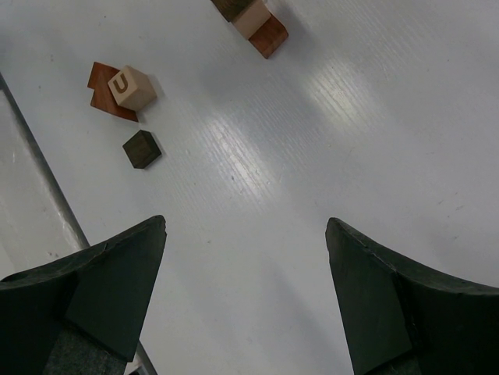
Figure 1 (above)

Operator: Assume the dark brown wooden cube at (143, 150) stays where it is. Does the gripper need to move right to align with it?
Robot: nope
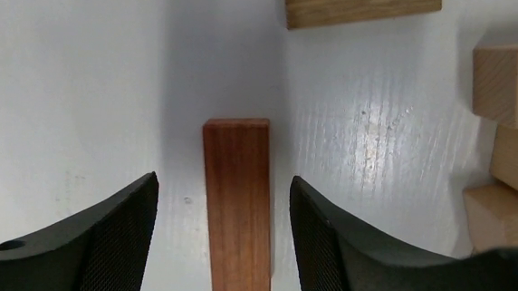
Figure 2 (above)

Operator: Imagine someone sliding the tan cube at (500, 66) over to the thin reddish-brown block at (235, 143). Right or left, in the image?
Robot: left
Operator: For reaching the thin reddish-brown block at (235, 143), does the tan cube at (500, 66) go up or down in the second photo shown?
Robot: down
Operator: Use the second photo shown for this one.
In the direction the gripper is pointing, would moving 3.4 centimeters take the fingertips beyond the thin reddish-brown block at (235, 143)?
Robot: yep
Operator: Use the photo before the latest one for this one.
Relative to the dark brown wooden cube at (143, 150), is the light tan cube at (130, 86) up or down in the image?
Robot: up
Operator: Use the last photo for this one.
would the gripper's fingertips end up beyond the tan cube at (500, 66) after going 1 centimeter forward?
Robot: nope
